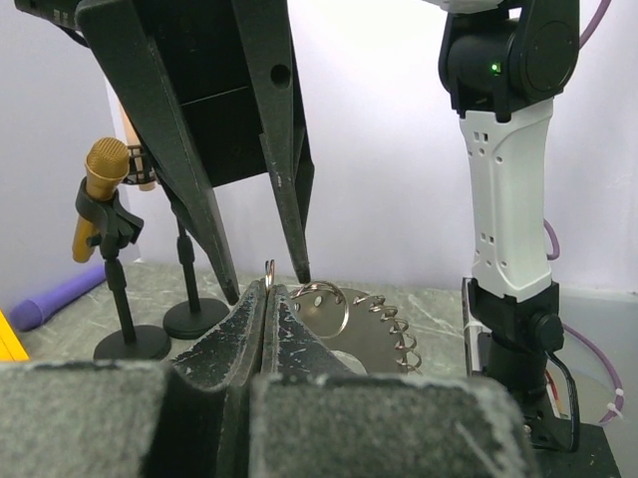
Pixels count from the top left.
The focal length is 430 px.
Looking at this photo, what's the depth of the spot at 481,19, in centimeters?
36.1 cm.
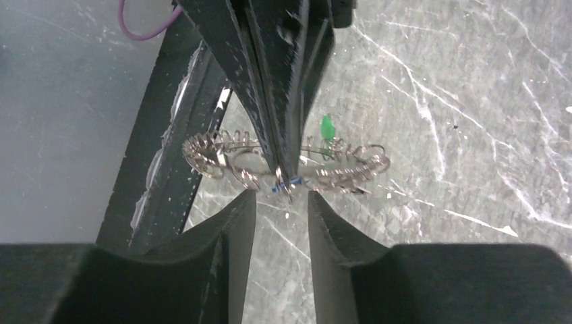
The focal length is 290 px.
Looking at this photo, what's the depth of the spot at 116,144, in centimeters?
42.7 cm.
